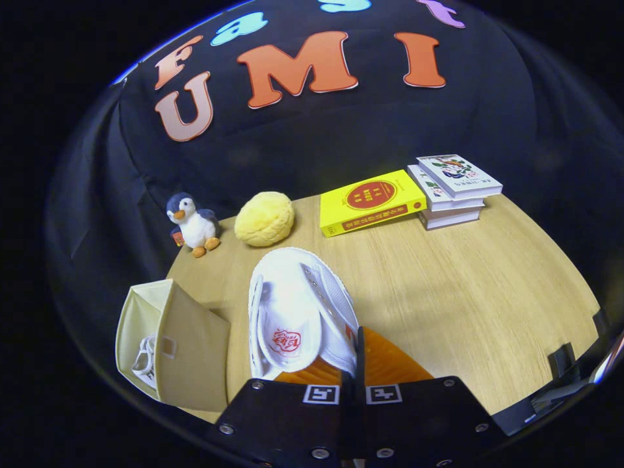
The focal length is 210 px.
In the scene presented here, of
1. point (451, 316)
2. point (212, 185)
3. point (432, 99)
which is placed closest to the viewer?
point (451, 316)

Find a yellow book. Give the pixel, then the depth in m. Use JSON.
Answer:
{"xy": [372, 202], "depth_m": 0.493}

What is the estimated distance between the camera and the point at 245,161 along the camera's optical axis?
2.363 feet

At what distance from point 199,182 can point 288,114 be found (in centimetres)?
50.2

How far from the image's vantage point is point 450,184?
414 millimetres

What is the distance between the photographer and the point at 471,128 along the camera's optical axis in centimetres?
50.2

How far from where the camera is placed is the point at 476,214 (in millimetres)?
410

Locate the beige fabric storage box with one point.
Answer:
[180,340]

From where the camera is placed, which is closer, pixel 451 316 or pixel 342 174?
pixel 451 316

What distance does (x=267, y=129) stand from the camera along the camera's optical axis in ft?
2.042

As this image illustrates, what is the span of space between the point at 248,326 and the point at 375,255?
31.2cm

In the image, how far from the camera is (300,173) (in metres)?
0.731

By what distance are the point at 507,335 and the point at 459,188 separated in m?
0.375

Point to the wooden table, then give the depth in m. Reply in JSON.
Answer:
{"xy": [469, 299], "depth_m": 0.282}

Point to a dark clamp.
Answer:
(563,360)

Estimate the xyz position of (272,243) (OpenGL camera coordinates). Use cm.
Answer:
(-10.3, -2.7, -54.5)

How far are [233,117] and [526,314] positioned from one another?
978 mm

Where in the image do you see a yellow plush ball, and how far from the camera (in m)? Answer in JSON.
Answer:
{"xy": [264, 219], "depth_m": 0.502}

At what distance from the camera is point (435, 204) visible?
0.417 meters

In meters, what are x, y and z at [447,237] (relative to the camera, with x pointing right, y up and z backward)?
(0.299, -0.007, -0.408)

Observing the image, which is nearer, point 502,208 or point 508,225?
point 508,225

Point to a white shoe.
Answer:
(298, 312)

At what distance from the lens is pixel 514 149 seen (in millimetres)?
483
